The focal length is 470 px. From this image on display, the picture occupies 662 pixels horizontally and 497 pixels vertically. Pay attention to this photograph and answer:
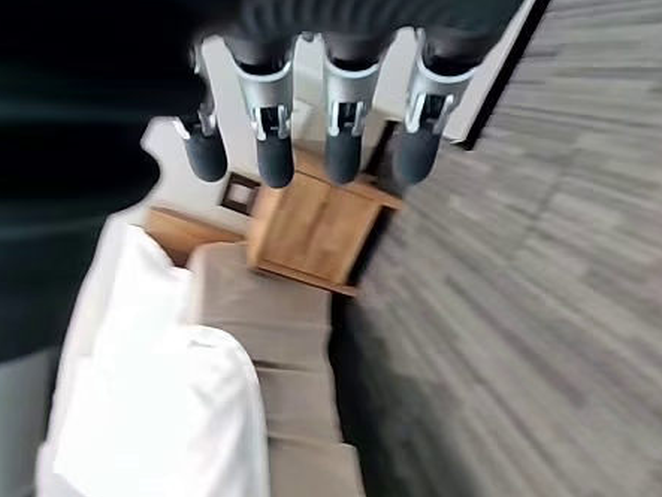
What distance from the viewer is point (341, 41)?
0.126m

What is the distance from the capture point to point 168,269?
1.582 metres

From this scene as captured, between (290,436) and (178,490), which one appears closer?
(178,490)

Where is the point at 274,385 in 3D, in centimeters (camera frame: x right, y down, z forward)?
(-12.7, 30.6, 103.5)

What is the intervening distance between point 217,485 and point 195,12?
0.811 m

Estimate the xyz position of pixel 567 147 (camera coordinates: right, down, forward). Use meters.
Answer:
(0.473, -0.205, 1.015)

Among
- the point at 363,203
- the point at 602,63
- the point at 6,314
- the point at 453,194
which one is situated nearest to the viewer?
the point at 6,314

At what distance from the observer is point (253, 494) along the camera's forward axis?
74.1 cm

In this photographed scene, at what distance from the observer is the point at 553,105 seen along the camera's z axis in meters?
1.098

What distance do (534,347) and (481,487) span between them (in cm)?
27.8

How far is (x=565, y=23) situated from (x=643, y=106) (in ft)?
1.251

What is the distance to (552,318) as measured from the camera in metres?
0.902

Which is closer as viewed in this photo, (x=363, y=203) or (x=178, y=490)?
(x=178, y=490)

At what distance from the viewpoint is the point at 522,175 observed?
1.104m

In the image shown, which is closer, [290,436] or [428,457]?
[290,436]

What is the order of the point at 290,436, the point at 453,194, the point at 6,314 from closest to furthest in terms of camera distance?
1. the point at 6,314
2. the point at 290,436
3. the point at 453,194

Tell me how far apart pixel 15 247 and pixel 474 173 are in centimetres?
128.3

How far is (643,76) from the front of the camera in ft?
3.010

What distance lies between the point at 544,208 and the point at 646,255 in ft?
0.805

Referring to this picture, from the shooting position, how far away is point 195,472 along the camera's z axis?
76.1 centimetres

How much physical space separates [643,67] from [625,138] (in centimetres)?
14.0

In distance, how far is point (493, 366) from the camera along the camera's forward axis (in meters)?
0.980

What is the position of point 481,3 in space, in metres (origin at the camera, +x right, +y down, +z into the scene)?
(0.025, -0.041, 0.082)
